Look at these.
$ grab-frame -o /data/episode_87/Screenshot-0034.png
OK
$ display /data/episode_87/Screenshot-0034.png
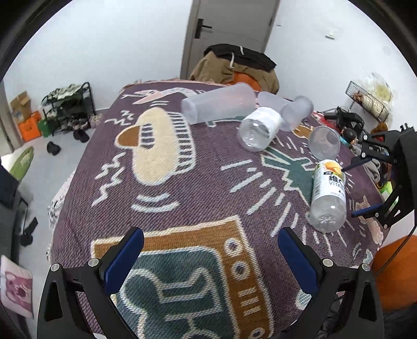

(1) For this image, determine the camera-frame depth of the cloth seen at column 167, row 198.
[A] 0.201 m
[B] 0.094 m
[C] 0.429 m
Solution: [A]
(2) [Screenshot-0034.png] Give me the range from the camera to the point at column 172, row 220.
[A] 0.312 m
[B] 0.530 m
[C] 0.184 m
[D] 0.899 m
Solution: [C]
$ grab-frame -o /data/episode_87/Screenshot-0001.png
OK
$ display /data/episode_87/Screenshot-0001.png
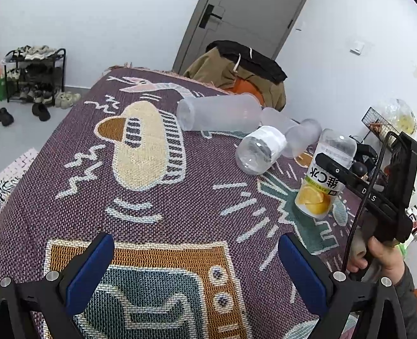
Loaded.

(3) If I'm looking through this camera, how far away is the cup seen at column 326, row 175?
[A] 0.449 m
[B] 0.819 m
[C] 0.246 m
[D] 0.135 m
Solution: [C]
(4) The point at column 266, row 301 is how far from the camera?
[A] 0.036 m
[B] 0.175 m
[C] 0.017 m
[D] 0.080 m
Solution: [B]
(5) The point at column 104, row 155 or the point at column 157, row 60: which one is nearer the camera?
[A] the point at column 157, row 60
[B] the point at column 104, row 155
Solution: [B]
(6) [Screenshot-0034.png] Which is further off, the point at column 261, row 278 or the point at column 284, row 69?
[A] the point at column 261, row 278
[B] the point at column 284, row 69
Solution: [B]
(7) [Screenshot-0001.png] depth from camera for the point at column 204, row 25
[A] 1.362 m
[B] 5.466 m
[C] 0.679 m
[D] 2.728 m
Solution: [A]
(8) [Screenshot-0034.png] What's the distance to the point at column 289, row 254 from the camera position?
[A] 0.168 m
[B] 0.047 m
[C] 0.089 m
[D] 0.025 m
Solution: [C]
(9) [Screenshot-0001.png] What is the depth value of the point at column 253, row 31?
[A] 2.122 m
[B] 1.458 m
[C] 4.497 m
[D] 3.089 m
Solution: [B]
